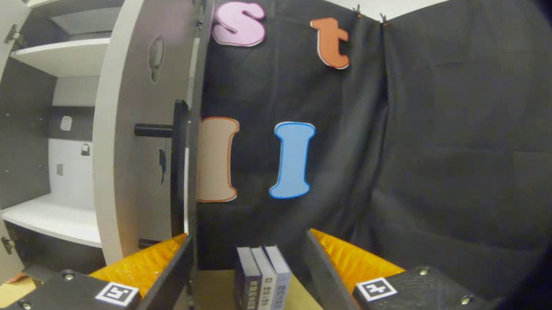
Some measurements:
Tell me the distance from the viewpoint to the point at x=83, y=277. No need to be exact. Close to 6 centimeters.
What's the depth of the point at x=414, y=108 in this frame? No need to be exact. Roughly 72 centimeters.
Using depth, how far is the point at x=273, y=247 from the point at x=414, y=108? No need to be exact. Approximately 71 centimeters.
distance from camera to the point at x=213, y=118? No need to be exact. It's 69 centimeters away.
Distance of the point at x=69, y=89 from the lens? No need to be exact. 44 centimeters or so.
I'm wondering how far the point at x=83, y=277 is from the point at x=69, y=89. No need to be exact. About 71 centimeters apart.
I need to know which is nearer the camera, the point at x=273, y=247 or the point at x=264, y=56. The point at x=273, y=247, it seems.
